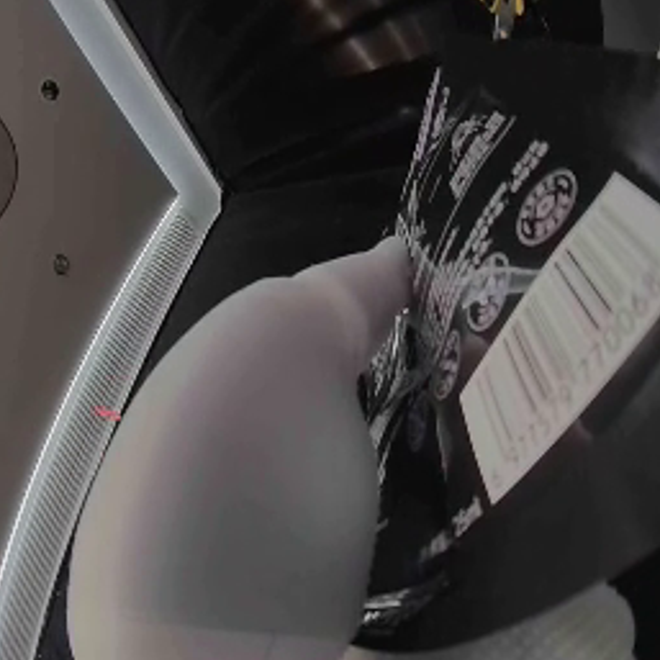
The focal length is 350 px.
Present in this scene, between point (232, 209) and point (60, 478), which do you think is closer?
point (60, 478)

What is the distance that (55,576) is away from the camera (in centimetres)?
95.4

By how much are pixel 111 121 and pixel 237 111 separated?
533 millimetres

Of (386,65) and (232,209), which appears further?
(232,209)

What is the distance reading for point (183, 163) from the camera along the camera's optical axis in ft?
4.858

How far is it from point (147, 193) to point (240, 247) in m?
0.474

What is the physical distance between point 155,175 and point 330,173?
30.64 inches

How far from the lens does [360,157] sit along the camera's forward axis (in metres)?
1.220

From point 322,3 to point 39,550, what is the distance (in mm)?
1831

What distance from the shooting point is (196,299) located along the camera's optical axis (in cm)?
137.9

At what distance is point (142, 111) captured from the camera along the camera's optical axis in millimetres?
1286

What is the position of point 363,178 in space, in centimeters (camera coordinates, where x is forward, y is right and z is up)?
(119.4, 11.7, 43.0)

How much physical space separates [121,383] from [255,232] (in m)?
0.739

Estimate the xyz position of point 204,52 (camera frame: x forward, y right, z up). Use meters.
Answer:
(1.182, -0.498, 0.882)

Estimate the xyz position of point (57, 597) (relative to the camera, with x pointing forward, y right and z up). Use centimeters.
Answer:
(93.2, -102.2, -79.9)

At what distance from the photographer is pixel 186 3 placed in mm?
1041

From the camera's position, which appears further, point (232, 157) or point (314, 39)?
point (232, 157)

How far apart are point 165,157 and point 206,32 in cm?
49.5

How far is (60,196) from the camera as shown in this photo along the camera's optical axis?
3.467ft

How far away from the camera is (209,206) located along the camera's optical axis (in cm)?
163.2

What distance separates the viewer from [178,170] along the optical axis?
147.3 cm
